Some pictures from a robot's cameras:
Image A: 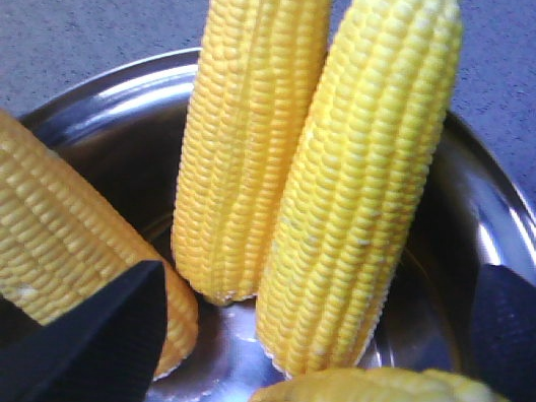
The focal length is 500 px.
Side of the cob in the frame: right.
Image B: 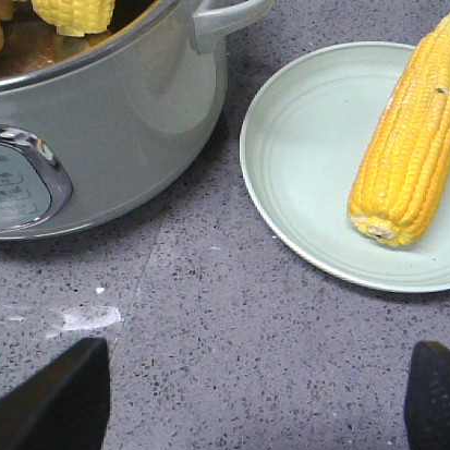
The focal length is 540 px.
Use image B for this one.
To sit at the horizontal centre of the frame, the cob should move right.
